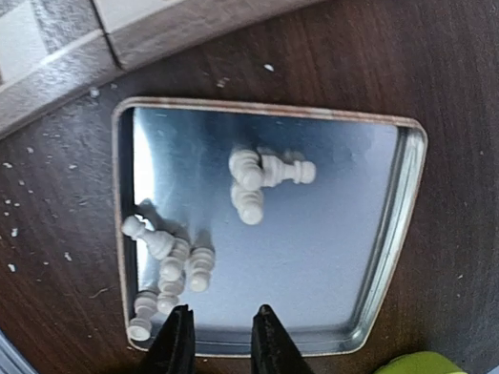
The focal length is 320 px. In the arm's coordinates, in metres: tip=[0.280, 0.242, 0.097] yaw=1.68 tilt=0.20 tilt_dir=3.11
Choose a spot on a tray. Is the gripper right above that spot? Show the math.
Tray: at (322, 253)
Spot straight below the gripper: (217, 211)
Error right in the picture ≈ 0.064 m
Error up in the picture ≈ -0.032 m
Picture right, in the arm's axes = (cos(yaw), sin(yaw)) = (cos(1.68), sin(1.68)) = (-0.109, 0.994)
Picture up, in the arm's axes = (-sin(yaw), cos(yaw)) = (-0.994, -0.109)
Move = error right × picture right + error up × picture up = 0.064 × (-0.109, 0.994) + (-0.032) × (-0.994, -0.109) = (0.025, 0.067) m
New position = tip + move = (0.280, 0.242) + (0.025, 0.067) = (0.305, 0.309) m
Length of the move = √(0.025² + 0.067²) = 0.072 m
Lined up (within 0.02 m)? 0.072 ≥ 0.02, so no
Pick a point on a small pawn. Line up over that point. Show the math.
Small pawn: at (146, 302)
Spot straight below the gripper: (217, 211)
Error right in the picture ≈ -0.046 m
Error up in the picture ≈ -0.062 m
Picture right, in the arm's axes = (cos(yaw), sin(yaw)) = (cos(1.68), sin(1.68)) = (-0.109, 0.994)
Picture up, in the arm's axes = (-sin(yaw), cos(yaw)) = (-0.994, -0.109)
Move = error right × picture right + error up × picture up = -0.046 × (-0.109, 0.994) + (-0.062) × (-0.994, -0.109) = (0.067, -0.039) m
New position = tip + move = (0.280, 0.242) + (0.067, -0.039) = (0.347, 0.203) m
Length of the move = √(0.067² + (-0.039)²) = 0.078 m
Lined up already (within 0.02 m)? 0.078 ≥ 0.02, so no
